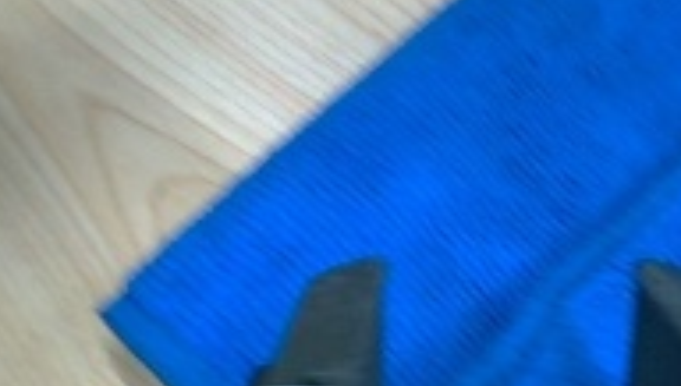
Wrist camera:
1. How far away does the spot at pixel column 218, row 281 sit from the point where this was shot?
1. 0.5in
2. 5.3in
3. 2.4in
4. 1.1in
2. 5.3in
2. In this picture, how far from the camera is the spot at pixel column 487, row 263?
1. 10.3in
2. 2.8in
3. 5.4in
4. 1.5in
3. 5.4in
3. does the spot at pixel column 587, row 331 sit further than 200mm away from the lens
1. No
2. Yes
1. No
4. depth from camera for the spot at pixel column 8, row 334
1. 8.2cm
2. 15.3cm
2. 15.3cm
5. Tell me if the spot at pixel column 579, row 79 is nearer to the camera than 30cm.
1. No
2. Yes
2. Yes
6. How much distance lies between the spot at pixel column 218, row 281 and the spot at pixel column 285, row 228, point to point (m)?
0.016m.
